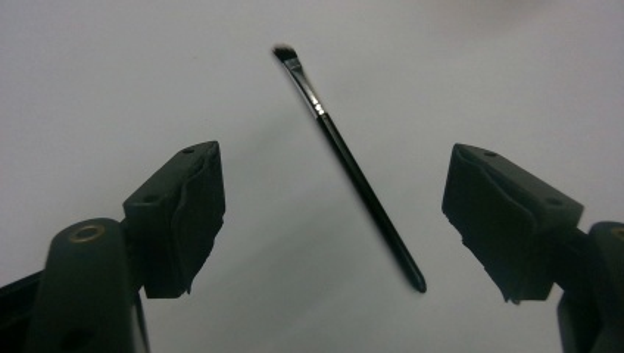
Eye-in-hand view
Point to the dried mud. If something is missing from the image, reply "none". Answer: none
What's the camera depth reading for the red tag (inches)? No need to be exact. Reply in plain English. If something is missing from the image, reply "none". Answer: none
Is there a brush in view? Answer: Yes
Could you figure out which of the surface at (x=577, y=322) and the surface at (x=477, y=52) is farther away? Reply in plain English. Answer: Seen from the camera, of the surface at (x=577, y=322) and the surface at (x=477, y=52) the further one is the surface at (x=477, y=52).
